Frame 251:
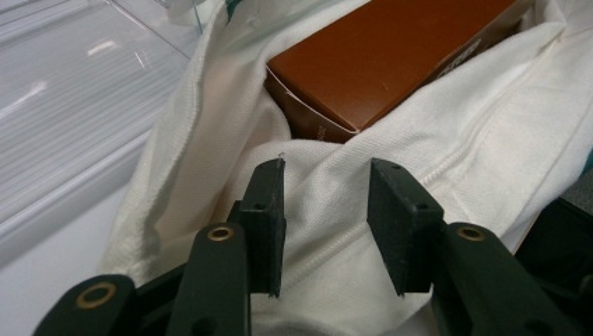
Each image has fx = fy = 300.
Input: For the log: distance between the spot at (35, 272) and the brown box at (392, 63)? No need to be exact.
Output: 18 centimetres
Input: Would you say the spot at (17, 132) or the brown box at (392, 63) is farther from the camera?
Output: The spot at (17, 132)
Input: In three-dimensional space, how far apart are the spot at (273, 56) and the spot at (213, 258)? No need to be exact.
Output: 11 centimetres
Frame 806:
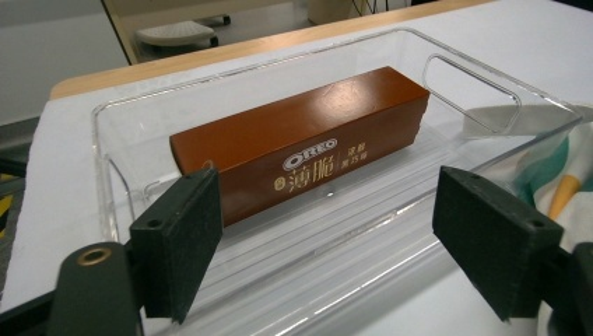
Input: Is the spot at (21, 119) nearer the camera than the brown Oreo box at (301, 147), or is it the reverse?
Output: The brown Oreo box at (301, 147)
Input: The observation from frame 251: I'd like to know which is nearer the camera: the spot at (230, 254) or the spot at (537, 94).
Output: The spot at (230, 254)
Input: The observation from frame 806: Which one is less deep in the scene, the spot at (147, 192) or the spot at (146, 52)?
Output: The spot at (147, 192)
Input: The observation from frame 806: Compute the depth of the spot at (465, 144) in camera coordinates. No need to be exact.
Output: 27 centimetres
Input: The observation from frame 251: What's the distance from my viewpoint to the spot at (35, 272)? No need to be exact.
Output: 13 centimetres
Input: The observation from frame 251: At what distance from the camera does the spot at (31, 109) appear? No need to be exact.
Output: 18 centimetres
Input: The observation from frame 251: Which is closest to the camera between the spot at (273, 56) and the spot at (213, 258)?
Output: The spot at (213, 258)
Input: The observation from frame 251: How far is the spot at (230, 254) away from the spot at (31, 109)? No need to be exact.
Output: 19 centimetres
